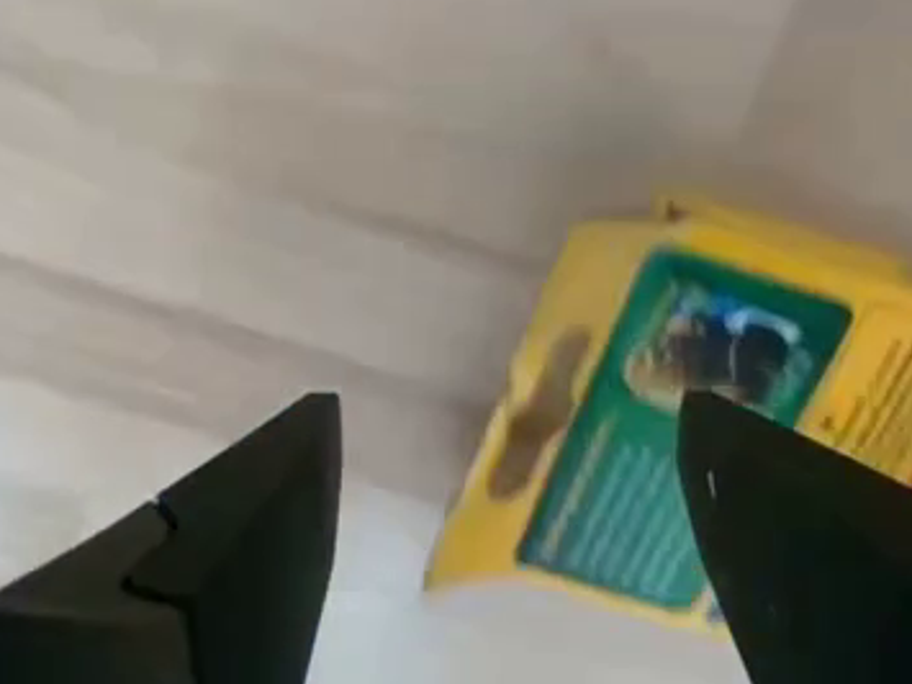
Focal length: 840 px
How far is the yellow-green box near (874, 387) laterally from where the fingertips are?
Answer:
Right 2.2 inches
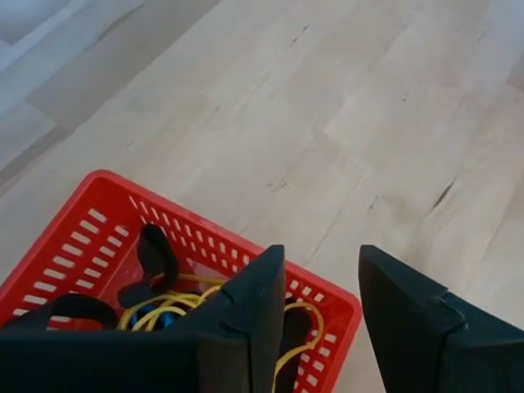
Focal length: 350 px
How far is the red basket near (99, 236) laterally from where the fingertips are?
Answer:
Left 4.6 inches
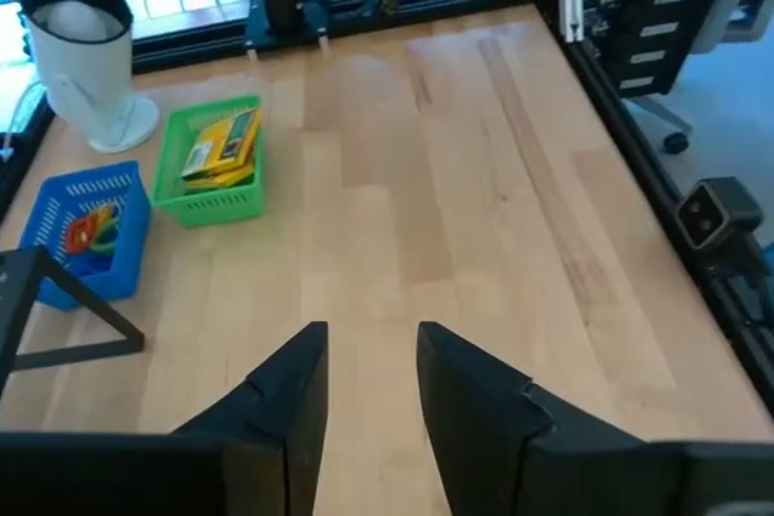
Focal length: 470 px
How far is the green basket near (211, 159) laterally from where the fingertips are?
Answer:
Left 5.4 inches
